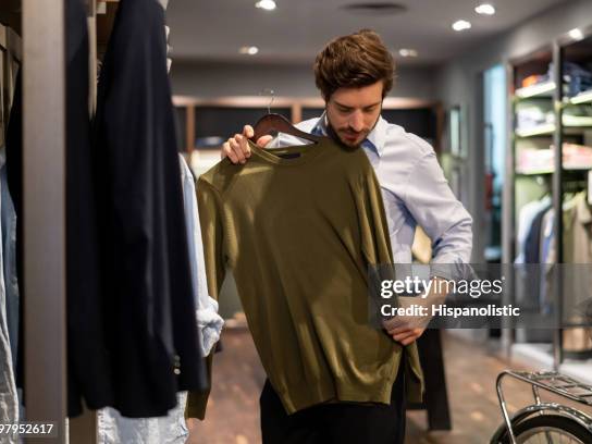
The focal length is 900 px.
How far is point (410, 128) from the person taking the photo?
2824 mm

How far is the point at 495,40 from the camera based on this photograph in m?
5.93

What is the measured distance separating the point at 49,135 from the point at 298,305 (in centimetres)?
89

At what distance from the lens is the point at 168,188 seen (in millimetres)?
1356

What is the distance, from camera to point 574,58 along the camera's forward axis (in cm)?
559

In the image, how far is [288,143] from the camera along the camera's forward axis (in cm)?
214

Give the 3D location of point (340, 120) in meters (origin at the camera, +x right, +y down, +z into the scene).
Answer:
(0.10, -0.23, 2.03)

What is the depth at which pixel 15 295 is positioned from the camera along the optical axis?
203 centimetres

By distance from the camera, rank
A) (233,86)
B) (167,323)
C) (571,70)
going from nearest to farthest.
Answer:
(167,323) → (233,86) → (571,70)

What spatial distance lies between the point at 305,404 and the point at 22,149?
0.94 metres

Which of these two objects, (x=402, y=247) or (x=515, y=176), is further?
(x=515, y=176)

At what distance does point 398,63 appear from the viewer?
4.95m

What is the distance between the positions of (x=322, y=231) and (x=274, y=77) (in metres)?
2.24

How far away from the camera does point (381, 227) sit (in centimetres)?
200

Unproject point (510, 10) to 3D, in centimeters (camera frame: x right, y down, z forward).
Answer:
(128, -126, 531)

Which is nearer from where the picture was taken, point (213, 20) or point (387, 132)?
point (387, 132)

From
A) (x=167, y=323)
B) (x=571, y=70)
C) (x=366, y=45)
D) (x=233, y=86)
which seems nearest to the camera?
(x=167, y=323)

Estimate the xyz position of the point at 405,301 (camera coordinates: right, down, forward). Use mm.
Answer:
(259, 190, 2124)

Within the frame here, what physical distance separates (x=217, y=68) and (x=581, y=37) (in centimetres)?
224

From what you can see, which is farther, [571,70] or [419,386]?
[571,70]

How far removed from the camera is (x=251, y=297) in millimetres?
2082

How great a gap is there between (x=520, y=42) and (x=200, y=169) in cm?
252

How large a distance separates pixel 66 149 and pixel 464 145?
537cm
